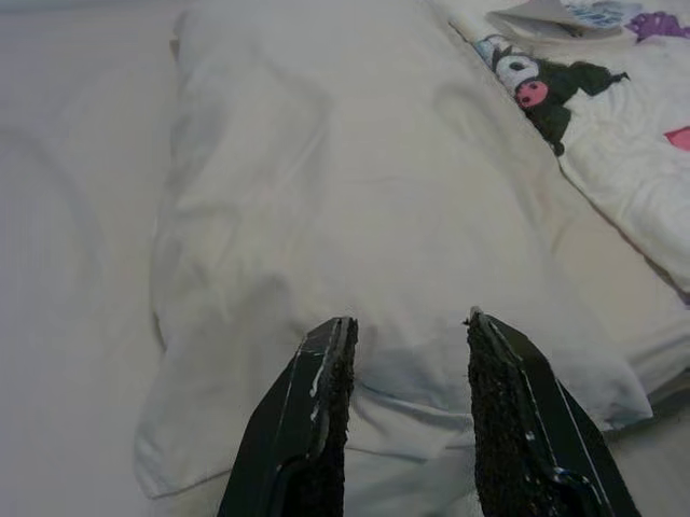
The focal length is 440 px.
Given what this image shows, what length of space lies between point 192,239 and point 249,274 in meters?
0.06

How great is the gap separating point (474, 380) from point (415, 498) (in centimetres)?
41.9

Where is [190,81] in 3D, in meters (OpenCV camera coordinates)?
(-0.159, -0.179, 0.438)

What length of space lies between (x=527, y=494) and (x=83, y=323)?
0.43 meters

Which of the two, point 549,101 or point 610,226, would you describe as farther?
point 549,101

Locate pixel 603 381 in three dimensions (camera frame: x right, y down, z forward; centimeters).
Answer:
(18.1, 8.7, 31.3)

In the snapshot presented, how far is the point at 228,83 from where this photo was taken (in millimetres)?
404

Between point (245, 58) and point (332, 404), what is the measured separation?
41.4 cm

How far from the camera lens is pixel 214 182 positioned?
34.1 centimetres

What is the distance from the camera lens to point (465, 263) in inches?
11.63

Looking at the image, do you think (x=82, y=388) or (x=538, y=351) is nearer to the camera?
(x=538, y=351)

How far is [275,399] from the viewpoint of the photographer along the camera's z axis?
79mm

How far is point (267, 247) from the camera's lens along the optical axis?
0.30 metres

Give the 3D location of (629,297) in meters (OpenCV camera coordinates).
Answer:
(0.288, 0.039, 0.452)

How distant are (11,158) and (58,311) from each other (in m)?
0.24

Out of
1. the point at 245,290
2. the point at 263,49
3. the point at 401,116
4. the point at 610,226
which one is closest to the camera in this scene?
the point at 245,290

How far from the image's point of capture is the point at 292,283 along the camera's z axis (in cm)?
28.4

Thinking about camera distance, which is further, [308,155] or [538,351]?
[308,155]

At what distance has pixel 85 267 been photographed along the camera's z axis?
0.43 m

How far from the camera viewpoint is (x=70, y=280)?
0.42 meters

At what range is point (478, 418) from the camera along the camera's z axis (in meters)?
0.10

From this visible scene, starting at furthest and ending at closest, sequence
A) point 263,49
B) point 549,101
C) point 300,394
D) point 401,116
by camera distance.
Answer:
point 549,101, point 263,49, point 401,116, point 300,394

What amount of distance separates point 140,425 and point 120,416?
0.04m
